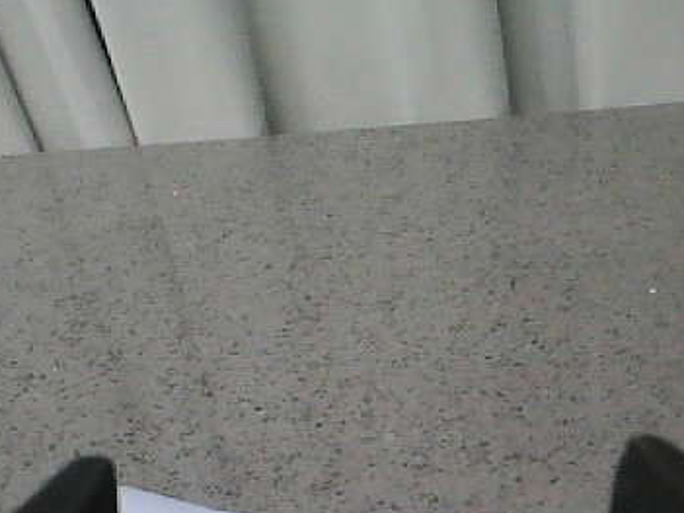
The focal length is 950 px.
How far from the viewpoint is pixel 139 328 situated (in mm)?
492

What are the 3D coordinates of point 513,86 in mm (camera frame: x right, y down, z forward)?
(114, -113, 630)

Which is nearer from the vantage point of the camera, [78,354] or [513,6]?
[78,354]

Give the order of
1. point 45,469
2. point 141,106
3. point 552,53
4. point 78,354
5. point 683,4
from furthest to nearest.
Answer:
1. point 141,106
2. point 552,53
3. point 683,4
4. point 78,354
5. point 45,469

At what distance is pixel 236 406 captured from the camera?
428mm

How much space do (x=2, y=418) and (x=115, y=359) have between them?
0.06m

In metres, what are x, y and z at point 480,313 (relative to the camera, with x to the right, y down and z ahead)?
(0.067, 0.027, 0.456)

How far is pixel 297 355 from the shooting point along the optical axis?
45.2 centimetres

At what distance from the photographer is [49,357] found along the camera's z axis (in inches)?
19.02

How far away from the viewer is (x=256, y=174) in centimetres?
61.4

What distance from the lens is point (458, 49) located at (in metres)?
0.61

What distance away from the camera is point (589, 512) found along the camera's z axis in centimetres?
34.8

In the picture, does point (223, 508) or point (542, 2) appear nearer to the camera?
point (223, 508)

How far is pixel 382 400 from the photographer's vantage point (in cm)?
41.6

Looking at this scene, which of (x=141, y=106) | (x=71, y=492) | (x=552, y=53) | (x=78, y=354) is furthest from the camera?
(x=141, y=106)

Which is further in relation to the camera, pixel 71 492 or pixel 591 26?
pixel 591 26

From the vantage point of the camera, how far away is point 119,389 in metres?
0.45

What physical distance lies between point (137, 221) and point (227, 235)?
0.217 ft

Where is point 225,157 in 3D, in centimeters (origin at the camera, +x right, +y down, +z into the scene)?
(-7.8, -6.7, 64.2)

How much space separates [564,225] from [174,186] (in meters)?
0.25

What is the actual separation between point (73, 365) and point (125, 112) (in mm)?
257

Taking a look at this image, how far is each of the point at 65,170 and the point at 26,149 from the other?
0.188 feet

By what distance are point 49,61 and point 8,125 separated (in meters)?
0.06
